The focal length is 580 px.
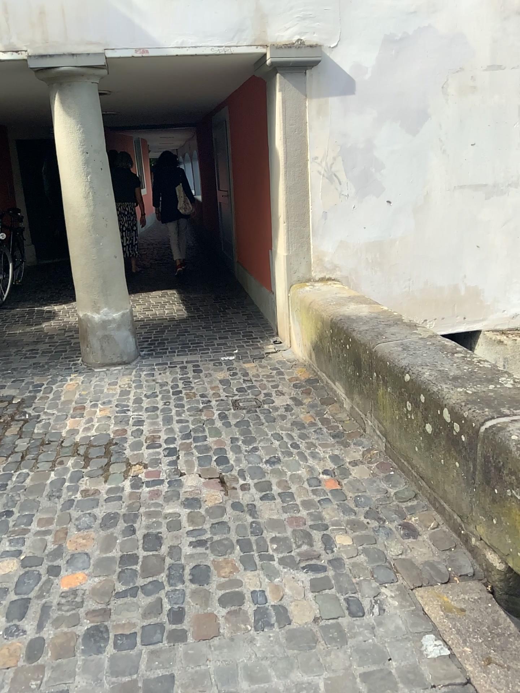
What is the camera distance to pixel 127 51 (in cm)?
396

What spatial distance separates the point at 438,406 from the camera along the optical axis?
7.99 ft

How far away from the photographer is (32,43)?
3855mm

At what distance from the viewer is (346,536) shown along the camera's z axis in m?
2.45

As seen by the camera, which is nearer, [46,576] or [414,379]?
[46,576]

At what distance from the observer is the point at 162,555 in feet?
7.75

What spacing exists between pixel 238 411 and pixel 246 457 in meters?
0.59

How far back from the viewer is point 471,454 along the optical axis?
7.22 feet

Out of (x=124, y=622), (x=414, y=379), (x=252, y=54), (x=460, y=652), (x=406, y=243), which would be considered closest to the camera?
(x=460, y=652)

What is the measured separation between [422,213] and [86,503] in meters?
3.43

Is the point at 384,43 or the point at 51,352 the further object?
the point at 51,352

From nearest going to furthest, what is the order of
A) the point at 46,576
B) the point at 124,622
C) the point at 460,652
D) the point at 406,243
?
the point at 460,652, the point at 124,622, the point at 46,576, the point at 406,243

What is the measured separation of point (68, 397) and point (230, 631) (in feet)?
7.82

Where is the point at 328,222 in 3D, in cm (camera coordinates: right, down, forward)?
(55, -93, 459)

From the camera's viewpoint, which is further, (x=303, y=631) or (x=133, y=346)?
(x=133, y=346)

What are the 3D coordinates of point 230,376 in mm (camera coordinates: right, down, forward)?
(-212, 277, 4266)

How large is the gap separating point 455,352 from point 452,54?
275 cm

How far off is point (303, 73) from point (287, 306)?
1.75 meters

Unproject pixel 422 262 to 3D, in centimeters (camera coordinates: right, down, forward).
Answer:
(136, -63, 479)

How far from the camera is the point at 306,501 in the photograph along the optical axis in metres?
2.72

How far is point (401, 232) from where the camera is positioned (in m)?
4.70

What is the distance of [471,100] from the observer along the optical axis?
4496mm

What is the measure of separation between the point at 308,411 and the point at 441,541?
1.39m
